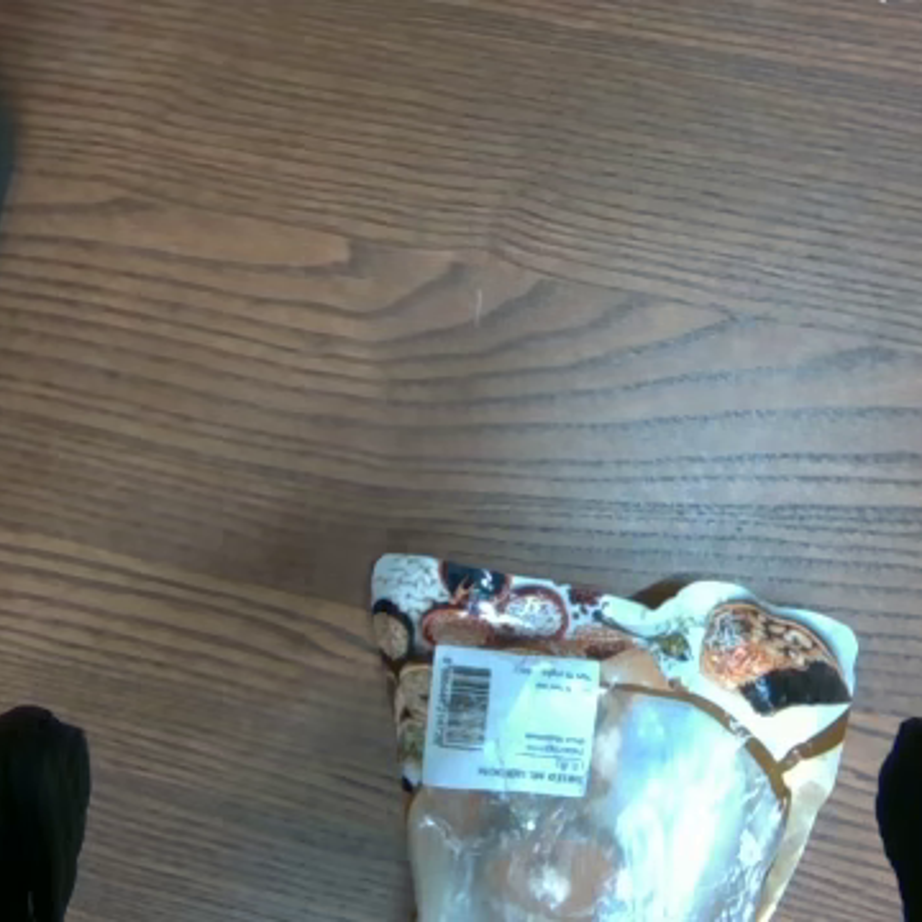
**Where should a highlight box go to cover the packet seen at (618, 728), left or right?**
right

**In the picture, is moving to the packet seen at (618, 728) from the centre a move away from or towards the left edge?**
away from

